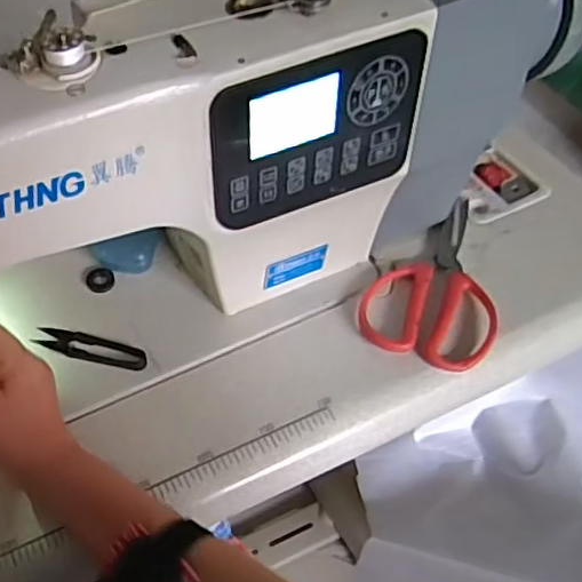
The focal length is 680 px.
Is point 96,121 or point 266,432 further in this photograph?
point 266,432

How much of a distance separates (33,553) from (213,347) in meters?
0.22

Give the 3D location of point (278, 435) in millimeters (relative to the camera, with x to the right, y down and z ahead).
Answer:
(-11, 110, 518)

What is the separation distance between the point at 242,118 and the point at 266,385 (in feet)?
0.69

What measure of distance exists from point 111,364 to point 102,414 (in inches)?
1.70

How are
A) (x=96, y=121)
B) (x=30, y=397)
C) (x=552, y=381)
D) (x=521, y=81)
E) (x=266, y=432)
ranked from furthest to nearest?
(x=552, y=381), (x=521, y=81), (x=266, y=432), (x=30, y=397), (x=96, y=121)

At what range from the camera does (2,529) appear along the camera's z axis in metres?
0.44

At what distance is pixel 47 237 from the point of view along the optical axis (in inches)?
16.41

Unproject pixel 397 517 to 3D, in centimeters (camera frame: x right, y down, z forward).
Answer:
(12.2, 26.9, 81.8)

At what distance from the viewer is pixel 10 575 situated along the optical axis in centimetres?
42.4

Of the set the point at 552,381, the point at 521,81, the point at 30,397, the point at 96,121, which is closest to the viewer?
the point at 96,121

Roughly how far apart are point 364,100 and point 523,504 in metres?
0.51

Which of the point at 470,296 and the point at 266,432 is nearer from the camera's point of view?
the point at 266,432

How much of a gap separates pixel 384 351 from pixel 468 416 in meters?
0.29

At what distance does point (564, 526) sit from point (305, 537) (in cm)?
56.2

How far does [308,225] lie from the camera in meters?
0.55

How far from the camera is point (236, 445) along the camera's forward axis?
0.51 m

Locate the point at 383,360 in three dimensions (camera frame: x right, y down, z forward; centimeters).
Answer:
(7.0, 5.8, 56.6)

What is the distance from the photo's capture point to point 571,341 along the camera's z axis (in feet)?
2.11

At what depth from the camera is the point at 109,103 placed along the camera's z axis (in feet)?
1.28

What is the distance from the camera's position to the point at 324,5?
445 millimetres

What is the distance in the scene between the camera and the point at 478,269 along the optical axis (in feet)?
2.12

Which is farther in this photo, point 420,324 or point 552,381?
point 552,381
